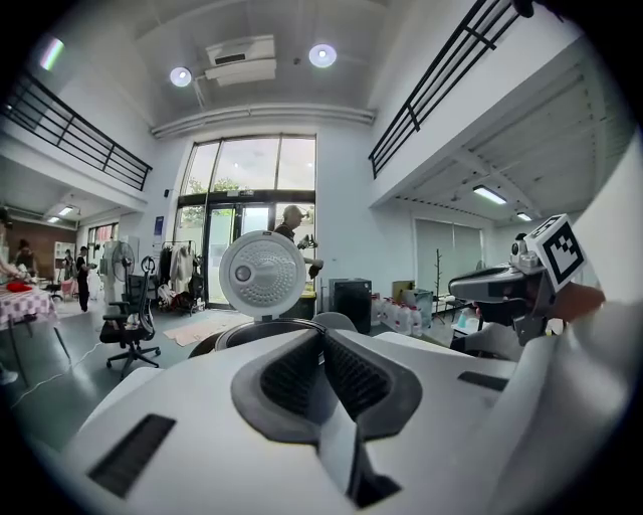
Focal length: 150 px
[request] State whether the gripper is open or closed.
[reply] It looks closed.
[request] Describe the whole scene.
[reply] A wide fisheye view shows a tall white room with railed upper levels on both sides and large windows and a glass door at the back. A round appliance with its pale lid raised sits just beyond the gripper, with an office chair and a table with a checked cloth to the left, and another robotic device bearing a black-and-white square marker to the right. Several people are in the background, along with a rack of clothes and some plastic bottles.
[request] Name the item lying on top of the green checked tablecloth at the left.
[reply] The checked tablecloth is pink, not green; something red is on it.
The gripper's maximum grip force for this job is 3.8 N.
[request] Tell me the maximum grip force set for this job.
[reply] The maximum grip force is 3.8 N.
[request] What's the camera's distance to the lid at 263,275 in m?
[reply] About 0.49 metres.
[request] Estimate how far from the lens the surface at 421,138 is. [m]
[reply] About 1.60 metres.
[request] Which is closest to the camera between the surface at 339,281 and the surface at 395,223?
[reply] The surface at 339,281.
